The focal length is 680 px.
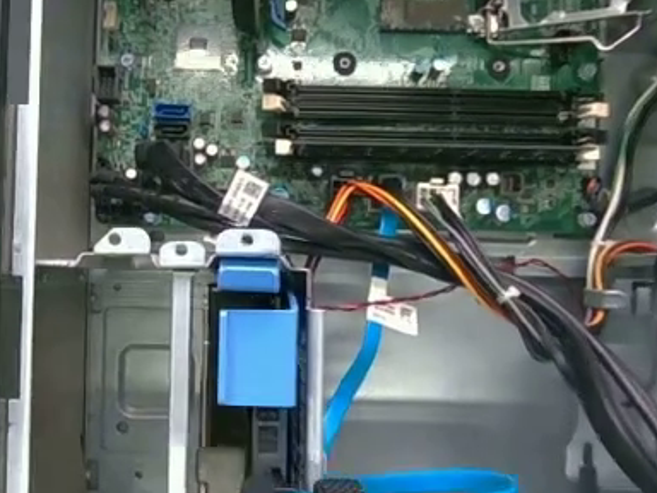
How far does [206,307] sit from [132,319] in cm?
15.5

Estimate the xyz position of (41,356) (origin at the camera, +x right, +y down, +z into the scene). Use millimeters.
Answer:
(-111, 43, 252)

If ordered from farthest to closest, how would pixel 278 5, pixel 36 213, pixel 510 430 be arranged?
1. pixel 510 430
2. pixel 278 5
3. pixel 36 213

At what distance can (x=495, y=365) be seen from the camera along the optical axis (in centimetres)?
35.2

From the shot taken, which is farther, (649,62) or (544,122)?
(649,62)

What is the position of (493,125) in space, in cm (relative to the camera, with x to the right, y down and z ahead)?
(7.7, -5.7, 33.2)

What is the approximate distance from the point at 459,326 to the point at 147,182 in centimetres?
17.0

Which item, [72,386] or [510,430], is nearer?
[72,386]

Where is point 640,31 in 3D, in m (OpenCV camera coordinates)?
(0.143, -0.099, 0.329)

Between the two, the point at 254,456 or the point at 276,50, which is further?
the point at 276,50

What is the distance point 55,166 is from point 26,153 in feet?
0.28

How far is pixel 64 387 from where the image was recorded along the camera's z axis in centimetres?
28.4

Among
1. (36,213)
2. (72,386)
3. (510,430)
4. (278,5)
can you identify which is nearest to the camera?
(36,213)

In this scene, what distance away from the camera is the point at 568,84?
0.34 metres

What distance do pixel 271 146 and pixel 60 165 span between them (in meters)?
0.10

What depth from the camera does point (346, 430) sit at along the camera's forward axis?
34.3 cm

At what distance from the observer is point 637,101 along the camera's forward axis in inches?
13.40

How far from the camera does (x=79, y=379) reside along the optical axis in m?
0.31

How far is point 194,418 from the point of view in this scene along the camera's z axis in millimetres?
185

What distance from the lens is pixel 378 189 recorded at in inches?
11.56

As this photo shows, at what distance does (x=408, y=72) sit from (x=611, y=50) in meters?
0.11

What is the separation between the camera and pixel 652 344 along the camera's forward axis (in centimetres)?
27.1

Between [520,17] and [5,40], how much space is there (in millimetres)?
247
